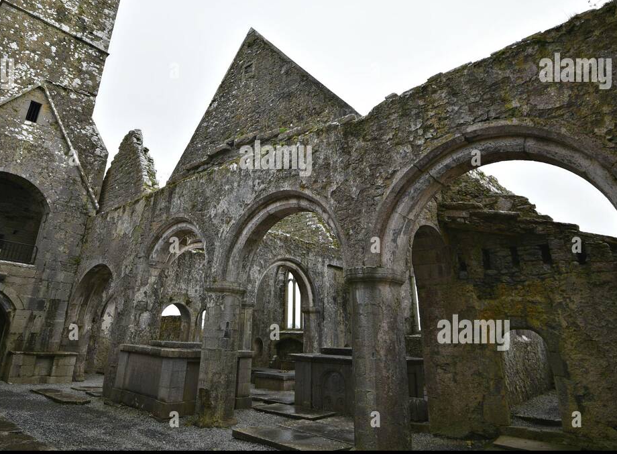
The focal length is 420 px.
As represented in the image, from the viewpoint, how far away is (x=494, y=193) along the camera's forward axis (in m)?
7.74

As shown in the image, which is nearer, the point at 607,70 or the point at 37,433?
the point at 607,70

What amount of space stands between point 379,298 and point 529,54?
3.46 metres

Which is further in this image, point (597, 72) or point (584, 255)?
point (584, 255)

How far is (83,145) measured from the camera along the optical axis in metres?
15.4

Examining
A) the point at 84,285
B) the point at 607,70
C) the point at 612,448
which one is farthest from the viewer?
the point at 84,285

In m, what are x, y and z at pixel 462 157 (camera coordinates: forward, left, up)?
(5.29, -1.89, 0.88)

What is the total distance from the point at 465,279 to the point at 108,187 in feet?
40.6

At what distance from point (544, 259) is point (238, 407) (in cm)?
618

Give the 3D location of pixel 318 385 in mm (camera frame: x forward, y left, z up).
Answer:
(8795, -157, -3169)

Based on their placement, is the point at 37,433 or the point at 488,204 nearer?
the point at 37,433

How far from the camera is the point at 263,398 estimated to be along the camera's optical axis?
10.3m

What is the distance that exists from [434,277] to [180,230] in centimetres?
537

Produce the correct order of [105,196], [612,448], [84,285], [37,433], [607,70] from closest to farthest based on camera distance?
1. [607,70]
2. [37,433]
3. [612,448]
4. [84,285]
5. [105,196]

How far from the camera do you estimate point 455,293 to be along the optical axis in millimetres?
7973

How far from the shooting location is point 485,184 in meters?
8.08

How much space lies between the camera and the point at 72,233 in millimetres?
12233

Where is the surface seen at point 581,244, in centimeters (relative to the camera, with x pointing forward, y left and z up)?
(729, -444, -25)

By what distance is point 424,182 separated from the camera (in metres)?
5.57

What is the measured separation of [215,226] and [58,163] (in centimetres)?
744

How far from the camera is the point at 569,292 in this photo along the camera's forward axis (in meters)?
7.29

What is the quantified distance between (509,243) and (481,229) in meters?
0.64

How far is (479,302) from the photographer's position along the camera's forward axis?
788 centimetres
